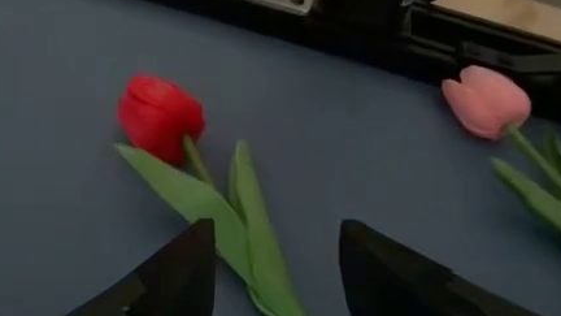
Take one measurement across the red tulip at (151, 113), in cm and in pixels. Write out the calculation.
Physical span ≈ 3.8 cm
Edges: (121, 98), (199, 137)
Span in the image = √((199 - 121)² + (137 - 98)²) = 87 px
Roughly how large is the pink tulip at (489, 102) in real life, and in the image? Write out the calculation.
Physical span ≈ 4.2 cm
Edges: (465, 68), (507, 128)
Span in the image = √((507 - 465)² + (128 - 68)²) = 73 px
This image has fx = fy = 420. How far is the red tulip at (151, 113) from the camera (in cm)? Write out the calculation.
Distance from the camera = focal length × physical span / span in the image = 420 × 3.8 / 87 = 18.3 cm
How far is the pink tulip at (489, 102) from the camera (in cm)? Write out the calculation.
Distance from the camera = focal length × physical span / span in the image = 420 × 4.2 / 73 = 24.2 cm
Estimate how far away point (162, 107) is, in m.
0.180
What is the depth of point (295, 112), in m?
0.233
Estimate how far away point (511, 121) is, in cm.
22.7
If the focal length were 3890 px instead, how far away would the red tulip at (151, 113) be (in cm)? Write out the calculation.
Distance from the camera = focal length × physical span / span in the image = 3890 × 3.8 / 87 = 169.9 cm
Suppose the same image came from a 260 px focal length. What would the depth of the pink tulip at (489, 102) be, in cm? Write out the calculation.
Distance from the camera = focal length × physical span / span in the image = 260 × 4.2 / 73 = 15.0 cm
